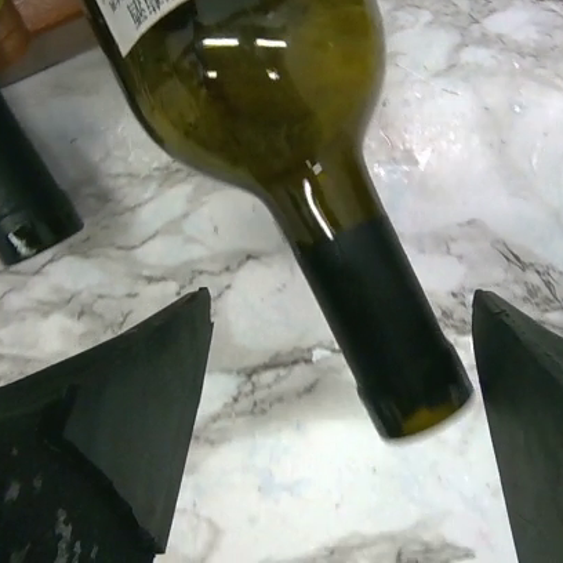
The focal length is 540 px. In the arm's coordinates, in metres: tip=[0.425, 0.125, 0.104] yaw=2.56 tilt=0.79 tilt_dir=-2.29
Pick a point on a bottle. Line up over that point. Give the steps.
Bottle: pixel (233, 11)
Spot straight below the gripper: (340, 306)
Error right in the image ≈ -0.025 m
Error up in the image ≈ 0.072 m
Image right, in the arm's axes = (cos(yaw), sin(yaw)) = (cos(2.56), sin(2.56)) = (-0.836, 0.549)
Image up, in the arm's axes = (-sin(yaw), cos(yaw)) = (-0.549, -0.836)
Move = error right × image right + error up × image up = -0.025 × (-0.836, 0.549) + 0.072 × (-0.549, -0.836) = (-0.019, -0.074) m
New position = tip + move = (0.425, 0.125) + (-0.019, -0.074) = (0.406, 0.051) m
Length of the move = √((-0.019)² + (-0.074)²) = 0.076 m
Lined up to begin with (within 0.02 m)? 0.076 ≥ 0.02, so no
